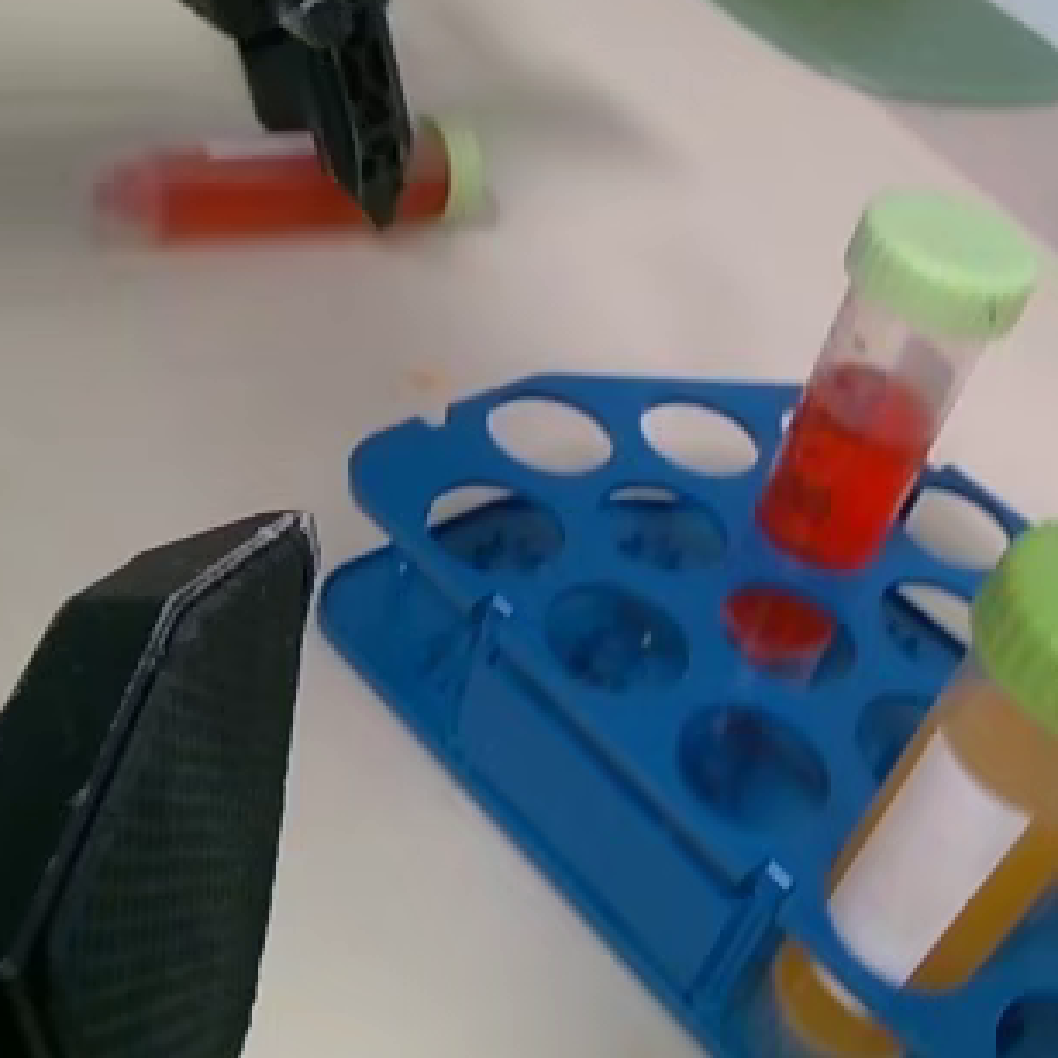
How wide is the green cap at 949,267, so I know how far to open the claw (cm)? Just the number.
3.3
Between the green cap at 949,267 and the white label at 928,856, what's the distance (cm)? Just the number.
10.4
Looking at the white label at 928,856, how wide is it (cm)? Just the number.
1.6
